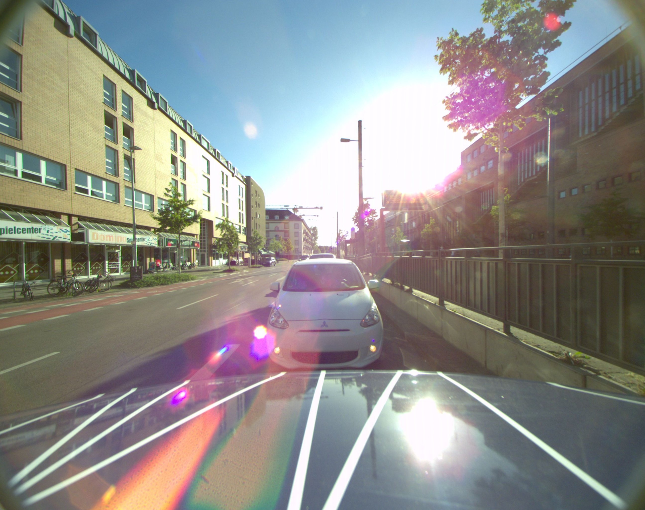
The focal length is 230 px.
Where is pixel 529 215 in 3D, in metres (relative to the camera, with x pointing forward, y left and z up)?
(29.75, -27.09, 5.46)

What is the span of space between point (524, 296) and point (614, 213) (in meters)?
27.3

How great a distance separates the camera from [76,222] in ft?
52.7

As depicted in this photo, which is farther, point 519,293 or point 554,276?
point 554,276

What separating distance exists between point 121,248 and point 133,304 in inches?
632

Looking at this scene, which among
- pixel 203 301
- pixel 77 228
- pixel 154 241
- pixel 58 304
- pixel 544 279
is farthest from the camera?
pixel 154 241

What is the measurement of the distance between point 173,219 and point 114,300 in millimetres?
9036

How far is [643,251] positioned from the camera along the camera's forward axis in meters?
19.1

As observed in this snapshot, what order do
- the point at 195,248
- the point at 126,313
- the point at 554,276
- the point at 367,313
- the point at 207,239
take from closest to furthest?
the point at 367,313 → the point at 126,313 → the point at 554,276 → the point at 195,248 → the point at 207,239

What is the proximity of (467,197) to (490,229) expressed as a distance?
7.28 meters

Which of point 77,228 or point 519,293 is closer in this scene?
point 519,293

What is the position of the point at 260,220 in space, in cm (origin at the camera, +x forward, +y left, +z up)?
(5819, 1636, 953)

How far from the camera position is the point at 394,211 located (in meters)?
8.53

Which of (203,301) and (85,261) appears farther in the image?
(85,261)

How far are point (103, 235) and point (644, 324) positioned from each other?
24.7m

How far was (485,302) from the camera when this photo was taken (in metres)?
2.80

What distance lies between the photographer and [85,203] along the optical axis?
1651cm

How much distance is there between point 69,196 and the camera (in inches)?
609

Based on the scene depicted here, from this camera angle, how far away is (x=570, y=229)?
24.9 m

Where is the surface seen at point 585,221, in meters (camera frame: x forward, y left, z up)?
(20.21, -23.32, 3.23)

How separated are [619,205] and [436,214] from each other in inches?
1371

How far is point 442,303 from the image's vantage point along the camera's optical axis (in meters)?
3.82

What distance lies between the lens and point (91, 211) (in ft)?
55.6
